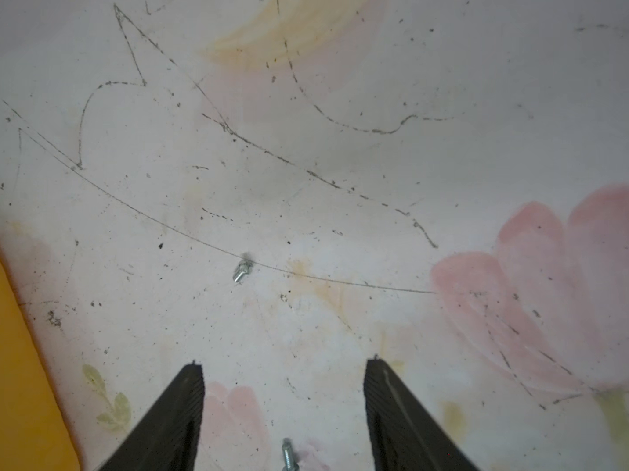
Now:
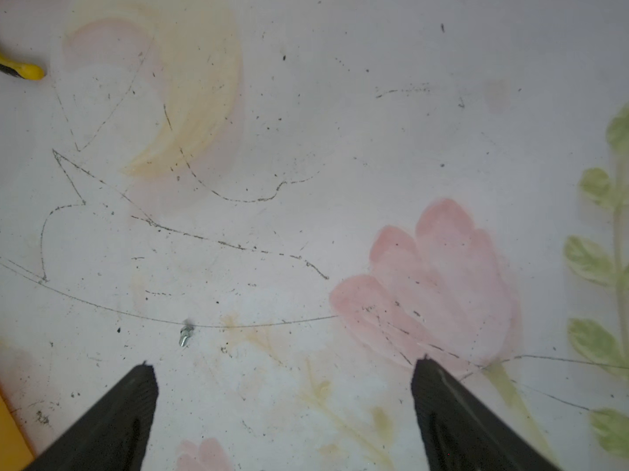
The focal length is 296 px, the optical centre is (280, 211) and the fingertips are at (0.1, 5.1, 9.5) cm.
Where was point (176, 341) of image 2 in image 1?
[229, 275]
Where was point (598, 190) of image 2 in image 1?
out of view
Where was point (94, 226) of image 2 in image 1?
[152, 115]
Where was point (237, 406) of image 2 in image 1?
[285, 362]
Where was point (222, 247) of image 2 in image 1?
[310, 179]
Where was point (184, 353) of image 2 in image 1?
[234, 289]
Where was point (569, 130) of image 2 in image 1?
out of view
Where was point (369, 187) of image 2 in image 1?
[526, 148]
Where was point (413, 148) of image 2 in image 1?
[603, 111]
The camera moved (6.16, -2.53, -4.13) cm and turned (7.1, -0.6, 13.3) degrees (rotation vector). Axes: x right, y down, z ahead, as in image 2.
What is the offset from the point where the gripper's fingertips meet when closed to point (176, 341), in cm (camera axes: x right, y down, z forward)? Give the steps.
In image 1: (229, 275)
Lens distortion: small
With the camera's turn undone = (229, 275) rotated by (-7.1, 0.6, -13.3) degrees = (251, 324)
Shift in x = 251 - 176 = 75 px
Pixels from centre = 251 - 280 = -29 px
Depth = (focal length × move right - pixels from centre × move ahead) / shift = (296 × 6.16 - (-29) × (-4.13)) / 75 = (1823.36 - 119.77) / 75 = 1703.59 / 75 = 22.7 cm
Right of the camera ≈ -8.0 cm
Down from the camera ≈ 9.3 cm
From the fingertips = (right, down, depth) - fingertips = (-8.0, 9.3, 22.7) - (0.1, 5.1, 9.5) = (-8.1, 4.2, 13.2) cm
Would closing now pinch that exact spot? no
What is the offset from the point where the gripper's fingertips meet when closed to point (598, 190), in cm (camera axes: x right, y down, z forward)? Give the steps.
In image 1: out of view, so can't triangulate
Depth ≈ 17.2 cm
Right of the camera = (x - centre x) × depth / focal length = (598 - 280) × 17.2 / 296 = 18.5 cm
Down from the camera = (y - centre y) × depth / focal length = (190 - 211) × 17.2 / 296 = -1.2 cm
From the fingertips = (right, down, depth) - fingertips = (18.5, -1.2, 17.2) - (0.1, 5.1, 9.5) = (18.4, -6.3, 7.7) cm
Would closing now pinch that exact spot? no
